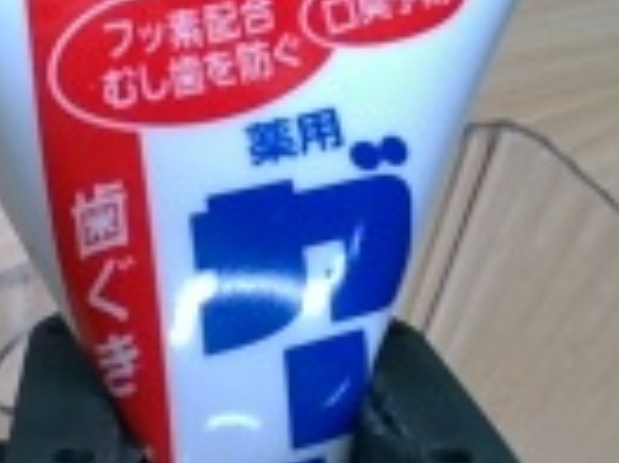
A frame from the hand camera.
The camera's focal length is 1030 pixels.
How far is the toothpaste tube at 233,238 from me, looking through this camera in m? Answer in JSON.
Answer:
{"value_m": 0.081}
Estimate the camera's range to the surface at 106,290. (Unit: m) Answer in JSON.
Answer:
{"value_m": 0.081}
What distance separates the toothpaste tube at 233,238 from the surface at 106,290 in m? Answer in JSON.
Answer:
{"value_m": 0.011}
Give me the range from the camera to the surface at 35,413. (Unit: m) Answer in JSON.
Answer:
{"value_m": 0.079}
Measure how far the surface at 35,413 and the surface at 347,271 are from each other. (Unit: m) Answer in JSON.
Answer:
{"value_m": 0.028}
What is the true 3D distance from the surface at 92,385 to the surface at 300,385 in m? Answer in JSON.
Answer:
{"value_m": 0.018}
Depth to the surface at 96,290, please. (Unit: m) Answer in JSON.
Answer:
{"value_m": 0.081}
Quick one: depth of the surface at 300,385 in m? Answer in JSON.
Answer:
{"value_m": 0.084}
